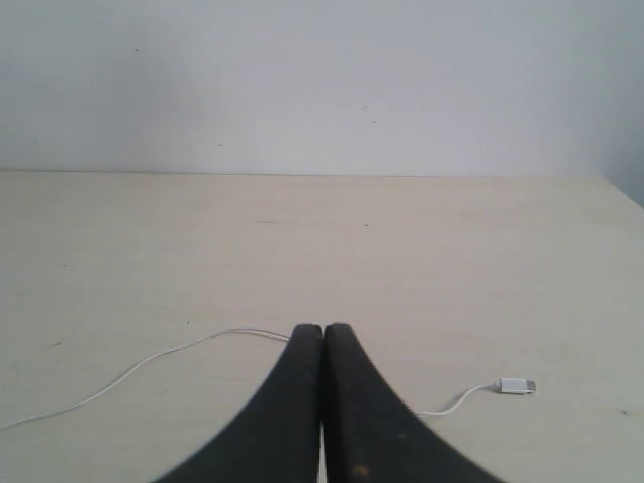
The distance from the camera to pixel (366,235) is 55 centimeters.
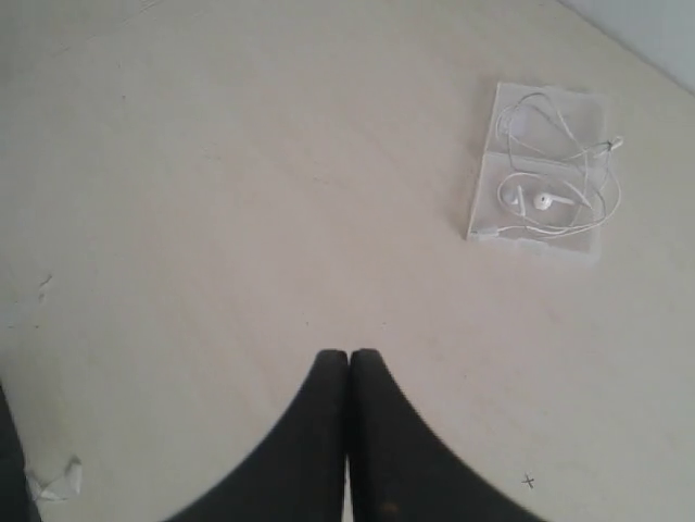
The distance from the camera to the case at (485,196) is 52 centimeters.
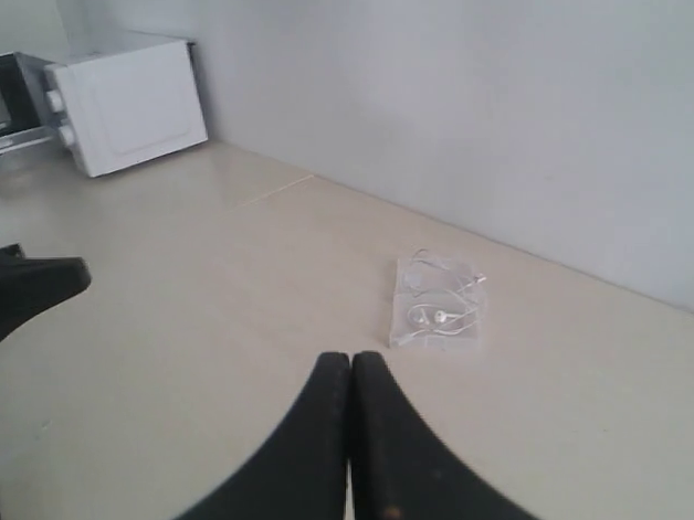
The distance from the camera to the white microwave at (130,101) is 125 centimeters.
